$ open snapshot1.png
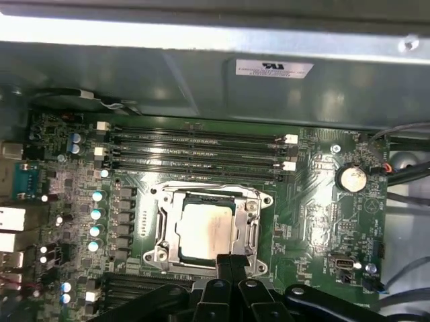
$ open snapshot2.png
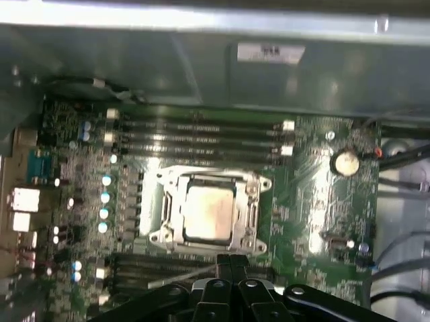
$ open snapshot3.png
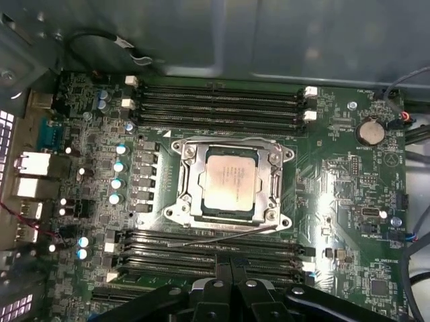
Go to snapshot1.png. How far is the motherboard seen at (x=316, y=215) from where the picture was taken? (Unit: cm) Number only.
21.9
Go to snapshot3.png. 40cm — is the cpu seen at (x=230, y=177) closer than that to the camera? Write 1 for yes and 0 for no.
1
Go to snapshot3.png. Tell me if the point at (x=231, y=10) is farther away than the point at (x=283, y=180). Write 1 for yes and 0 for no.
0
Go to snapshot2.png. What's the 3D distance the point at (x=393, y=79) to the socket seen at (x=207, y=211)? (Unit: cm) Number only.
15.9
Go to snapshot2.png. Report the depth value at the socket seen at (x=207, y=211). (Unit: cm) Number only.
22.9
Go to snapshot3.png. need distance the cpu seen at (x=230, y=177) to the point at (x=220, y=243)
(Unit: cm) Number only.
5.4
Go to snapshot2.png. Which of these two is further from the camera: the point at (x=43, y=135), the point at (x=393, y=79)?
point at (x=43, y=135)
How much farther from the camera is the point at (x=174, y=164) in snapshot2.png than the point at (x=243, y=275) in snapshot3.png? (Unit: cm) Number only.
10.7
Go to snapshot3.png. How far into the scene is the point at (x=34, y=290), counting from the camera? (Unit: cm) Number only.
20.6
